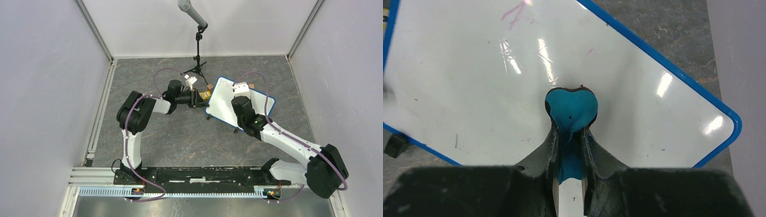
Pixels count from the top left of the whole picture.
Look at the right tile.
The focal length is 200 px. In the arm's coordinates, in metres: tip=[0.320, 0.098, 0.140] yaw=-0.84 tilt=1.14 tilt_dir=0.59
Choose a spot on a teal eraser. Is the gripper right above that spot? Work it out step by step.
Teal eraser: pixel (571, 109)
Going straight down, the gripper lands at: (571, 131)
Offset right in the picture: about -0.006 m
Offset up in the picture: about 0.013 m
Picture right, in the arm's axes = (cos(yaw), sin(yaw)) = (cos(-0.84), sin(-0.84)) = (0.667, -0.745)
Picture up, in the arm's axes = (-sin(yaw), cos(yaw)) = (0.745, 0.667)
Move = offset right * picture right + offset up * picture up = -0.006 * (0.667, -0.745) + 0.013 * (0.745, 0.667) = (0.006, 0.013) m
New position = tip + move = (0.320, 0.098) + (0.006, 0.013) = (0.326, 0.111) m
Distance to move = sqrt(0.006^2 + 0.013^2) = 0.014 m
Lined up (within 0.02 m)? 0.014 < 0.02, so yes
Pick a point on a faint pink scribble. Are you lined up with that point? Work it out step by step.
Faint pink scribble: pixel (518, 14)
Going straight down, the gripper lands at: (571, 131)
Offset right in the picture: about -0.045 m
Offset up in the picture: about 0.090 m
Picture right, in the arm's axes = (cos(yaw), sin(yaw)) = (cos(-0.84), sin(-0.84)) = (0.667, -0.745)
Picture up, in the arm's axes = (-sin(yaw), cos(yaw)) = (0.745, 0.667)
Move = offset right * picture right + offset up * picture up = -0.045 * (0.667, -0.745) + 0.090 * (0.745, 0.667) = (0.037, 0.094) m
New position = tip + move = (0.320, 0.098) + (0.037, 0.094) = (0.357, 0.192) m
Distance to move = sqrt(0.037^2 + 0.094^2) = 0.101 m
Lined up (within 0.02 m)? 0.101 >= 0.02, so no
